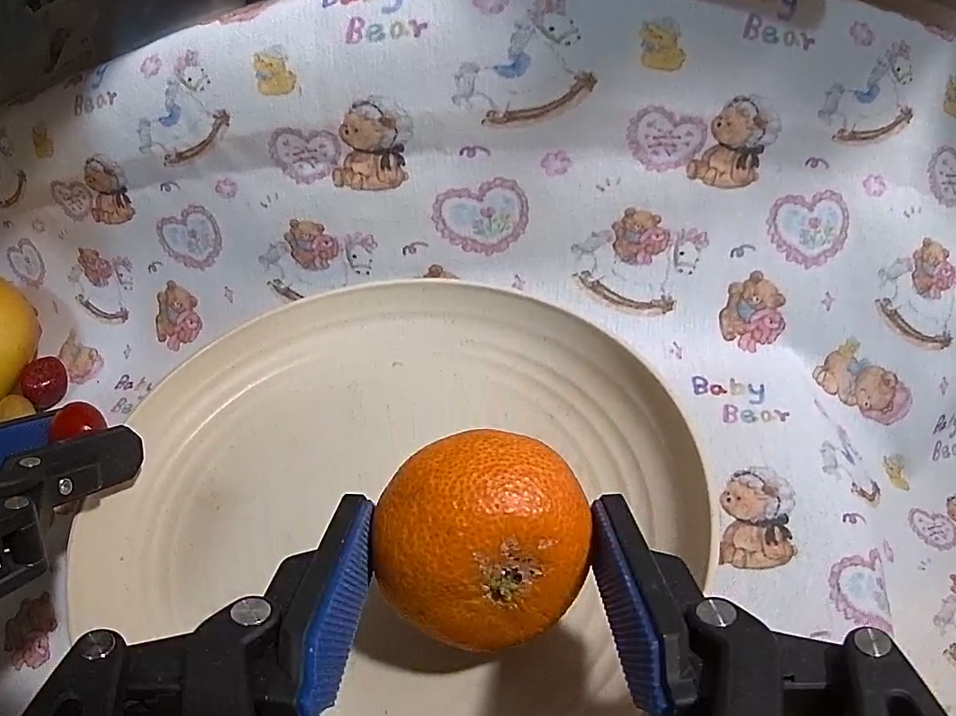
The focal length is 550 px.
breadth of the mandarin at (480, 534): 4.5 cm.
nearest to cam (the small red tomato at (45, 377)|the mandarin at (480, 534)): The mandarin.
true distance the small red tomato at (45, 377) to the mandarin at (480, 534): 24.7 cm.
